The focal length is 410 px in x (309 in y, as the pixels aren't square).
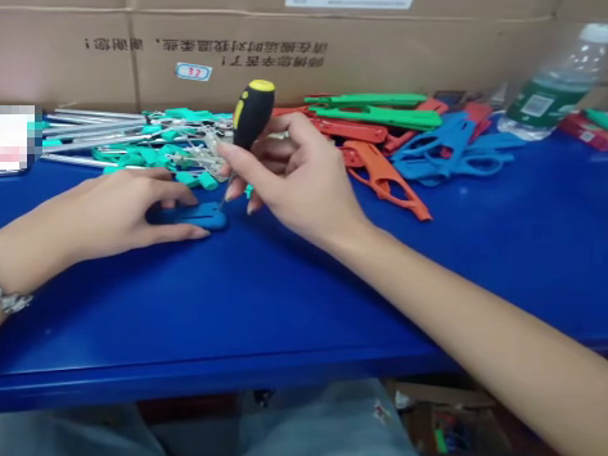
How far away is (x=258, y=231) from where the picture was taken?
0.36m

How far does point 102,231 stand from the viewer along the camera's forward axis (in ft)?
0.87

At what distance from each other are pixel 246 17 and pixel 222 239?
31.9 centimetres

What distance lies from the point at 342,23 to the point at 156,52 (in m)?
0.22

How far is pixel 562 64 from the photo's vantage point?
1.711ft

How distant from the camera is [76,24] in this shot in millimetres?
355

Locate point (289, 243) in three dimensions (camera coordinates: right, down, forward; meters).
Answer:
(-0.014, 0.016, 0.367)

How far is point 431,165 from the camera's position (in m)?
0.47

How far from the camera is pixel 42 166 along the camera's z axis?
37.3 centimetres

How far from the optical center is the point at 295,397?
0.52 metres

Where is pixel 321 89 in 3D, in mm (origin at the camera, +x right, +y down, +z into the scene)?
(26, -242, 528)

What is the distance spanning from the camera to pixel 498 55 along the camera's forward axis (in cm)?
54.6

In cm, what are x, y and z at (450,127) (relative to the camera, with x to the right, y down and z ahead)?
(17.1, -15.9, 51.1)

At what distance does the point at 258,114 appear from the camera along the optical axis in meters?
0.27
